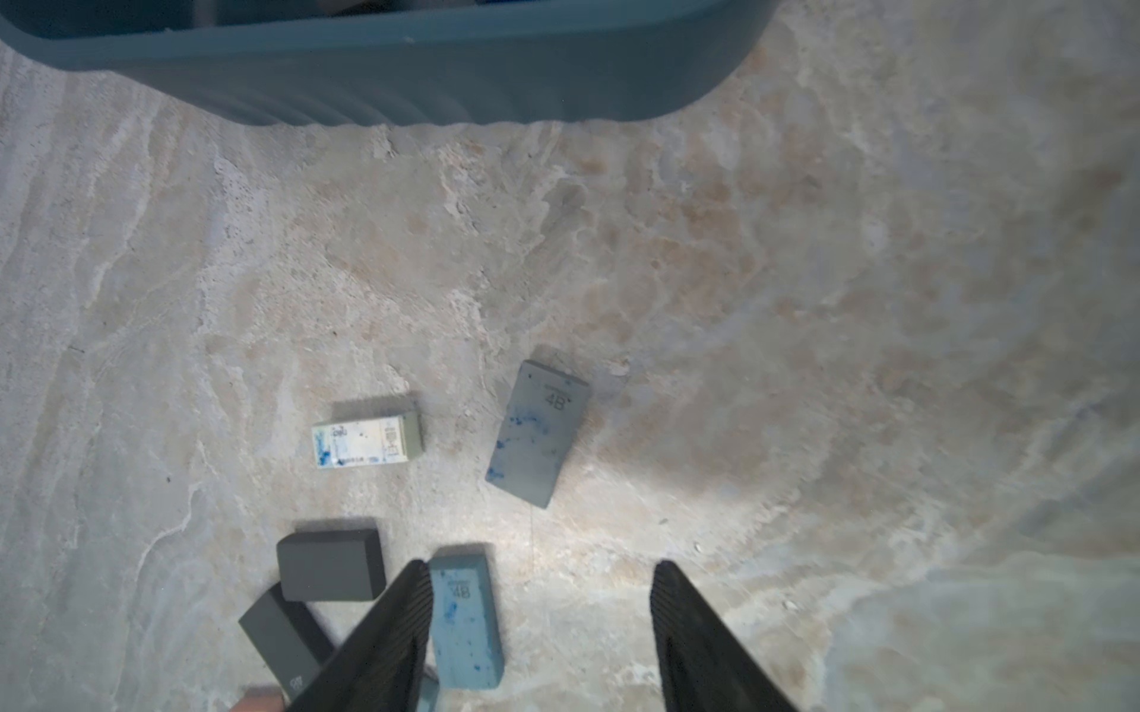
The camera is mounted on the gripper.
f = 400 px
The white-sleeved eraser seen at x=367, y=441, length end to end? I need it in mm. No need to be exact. Taking its longest dimension, the white-sleeved eraser seen at x=367, y=441 measures about 44 mm.
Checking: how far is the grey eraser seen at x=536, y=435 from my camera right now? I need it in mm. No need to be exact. By my estimate, the grey eraser seen at x=536, y=435 is 141 mm from the camera.
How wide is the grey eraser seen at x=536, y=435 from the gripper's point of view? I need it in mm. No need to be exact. To grasp the grey eraser seen at x=536, y=435, the gripper must open about 26 mm.
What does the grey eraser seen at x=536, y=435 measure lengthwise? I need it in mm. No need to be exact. The object referred to as the grey eraser seen at x=536, y=435 is roughly 45 mm long.
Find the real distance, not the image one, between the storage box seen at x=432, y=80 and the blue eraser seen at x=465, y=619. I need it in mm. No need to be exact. The distance of the storage box from the blue eraser seen at x=465, y=619 is about 167 mm.
